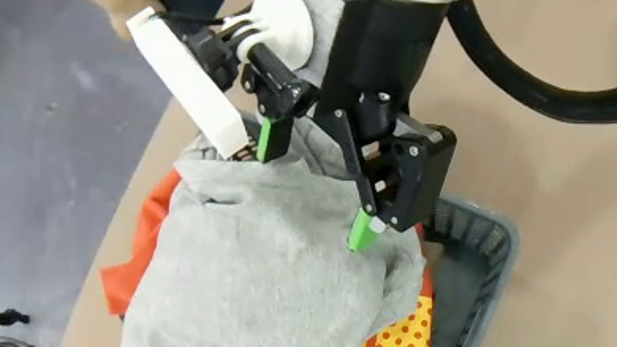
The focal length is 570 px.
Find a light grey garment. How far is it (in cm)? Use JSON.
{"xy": [252, 287], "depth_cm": 38.2}
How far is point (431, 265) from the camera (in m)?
0.576
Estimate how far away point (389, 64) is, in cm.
26.6
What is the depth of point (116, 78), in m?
1.680
